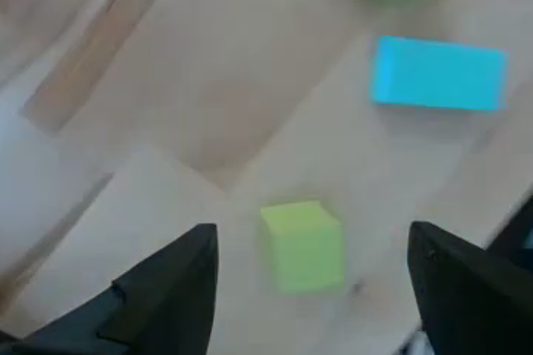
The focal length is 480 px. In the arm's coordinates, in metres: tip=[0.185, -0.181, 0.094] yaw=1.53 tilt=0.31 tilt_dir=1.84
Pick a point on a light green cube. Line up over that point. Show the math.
Light green cube: at (302, 246)
Spot straight below the gripper: (225, 145)
Error right in the image ≈ 0.026 m
Error up in the image ≈ -0.039 m
Image right, in the arm's axes = (cos(yaw), sin(yaw)) = (cos(1.53), sin(1.53)) = (0.041, 0.999)
Image up, in the arm's axes = (-sin(yaw), cos(yaw)) = (-0.999, 0.041)
Move = error right · image right + error up · image up = 0.026 · (0.041, 0.999) + (-0.039) · (-0.999, 0.041) = (0.040, 0.024) m
Target = tip + move = (0.185, -0.181) + (0.040, 0.024) = (0.225, -0.157) m
Length of the move = √(0.040² + 0.024²) = 0.047 m
Lined up before moving (within 0.02 m)? 0.047 ≥ 0.02, so no
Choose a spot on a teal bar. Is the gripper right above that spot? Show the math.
Teal bar: at (437, 74)
Spot straight below the gripper: (225, 145)
Error right in the image ≈ 0.093 m
Error up in the image ≈ 0.030 m
Image right, in the arm's axes = (cos(yaw), sin(yaw)) = (cos(1.53), sin(1.53)) = (0.041, 0.999)
Image up, in the arm's axes = (-sin(yaw), cos(yaw)) = (-0.999, 0.041)
Move = error right · image right + error up · image up = 0.093 · (0.041, 0.999) + 0.030 · (-0.999, 0.041) = (-0.026, 0.094) m
Target = tip + move = (0.185, -0.181) + (-0.026, 0.094) = (0.159, -0.087) m
Length of the move = √((-0.026)² + 0.094²) = 0.098 m
Lined up (within 0.02 m)? 0.098 ≥ 0.02, so no
